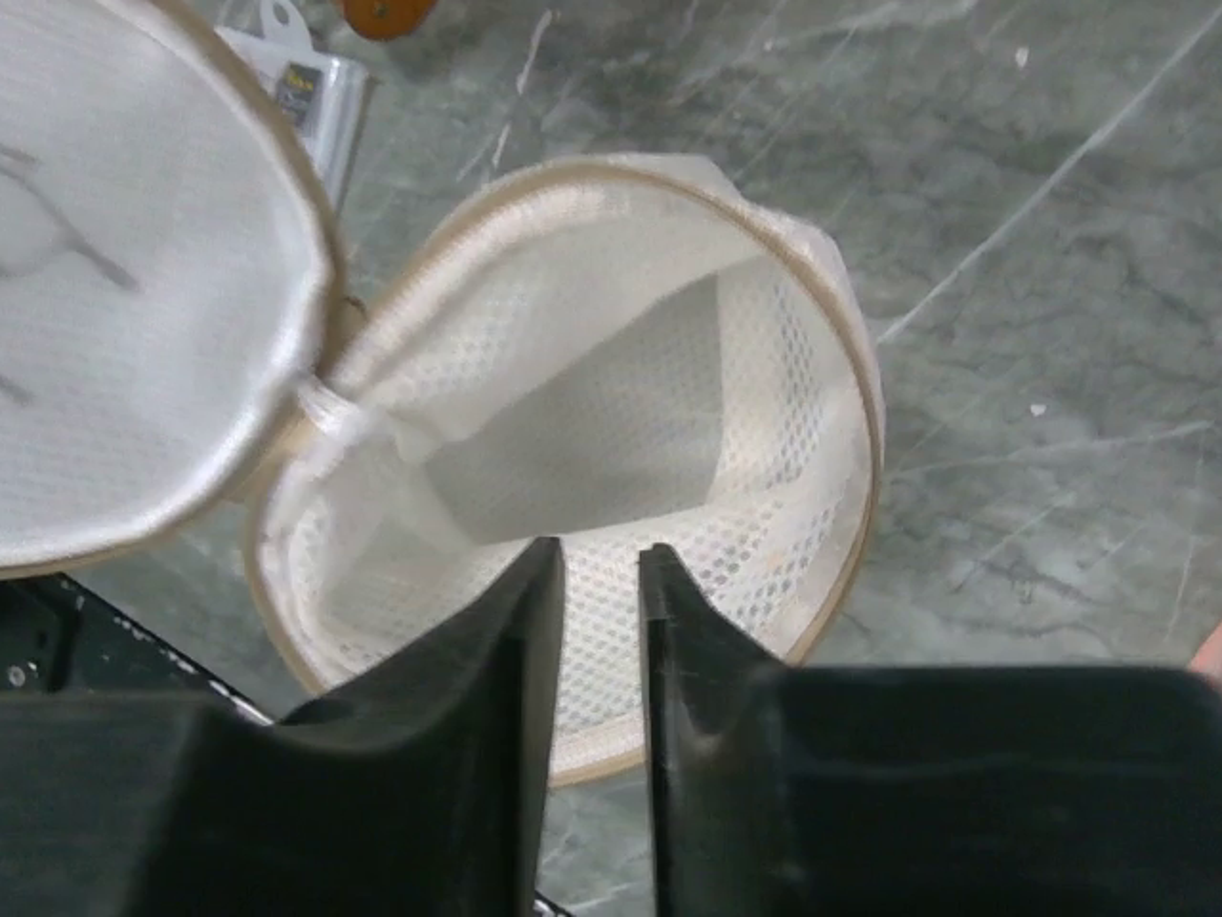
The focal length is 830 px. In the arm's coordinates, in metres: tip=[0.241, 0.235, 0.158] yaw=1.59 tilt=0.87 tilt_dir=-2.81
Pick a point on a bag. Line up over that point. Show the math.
Bag: at (98, 358)
Spot straight below the gripper: (766, 483)
Offset right in the picture ≈ -0.122 m
Offset up in the picture ≈ 0.038 m
Picture right, in the arm's axes = (cos(yaw), sin(yaw)) = (cos(1.59), sin(1.59)) = (-0.019, 1.000)
Picture up, in the arm's axes = (-sin(yaw), cos(yaw)) = (-1.000, -0.019)
Move = offset right × picture right + offset up × picture up = -0.122 × (-0.019, 1.000) + 0.038 × (-1.000, -0.019) = (-0.036, -0.123) m
Target = tip + move = (0.241, 0.235) + (-0.036, -0.123) = (0.205, 0.112) m
Distance to move = √((-0.036)² + (-0.123)²) = 0.128 m
Already lined up (within 0.02 m)? 0.128 ≥ 0.02, so no
